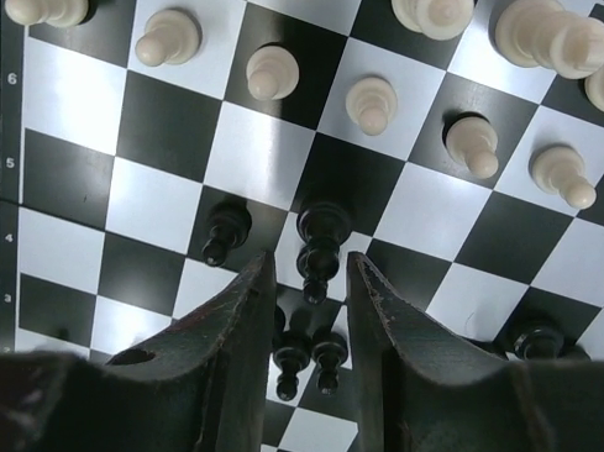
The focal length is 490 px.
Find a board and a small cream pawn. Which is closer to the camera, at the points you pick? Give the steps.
Board: pixel (116, 152), depth: about 16.5 cm
Small cream pawn: pixel (473, 140), depth: about 14.5 cm
Comparison: 14.5 < 16.5
Closer to the camera: small cream pawn
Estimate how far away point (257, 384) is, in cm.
10.1
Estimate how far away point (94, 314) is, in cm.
20.0
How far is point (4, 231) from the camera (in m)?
0.184
